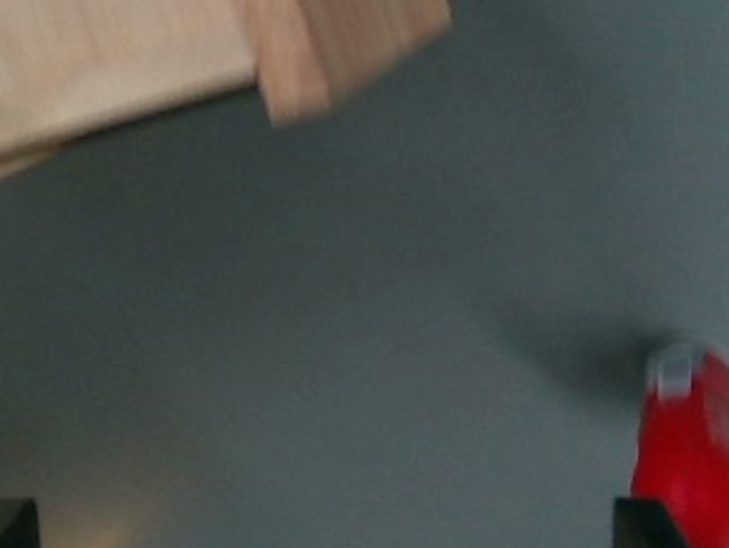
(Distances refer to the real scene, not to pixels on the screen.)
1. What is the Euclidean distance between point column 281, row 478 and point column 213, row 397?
roughly 7.1 cm
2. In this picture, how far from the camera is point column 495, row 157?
roughly 52.8 cm
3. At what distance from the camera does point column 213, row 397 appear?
roughly 65.3 cm
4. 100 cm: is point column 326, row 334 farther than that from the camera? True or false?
false
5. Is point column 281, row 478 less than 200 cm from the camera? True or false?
true
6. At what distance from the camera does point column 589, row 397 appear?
roughly 57.0 cm
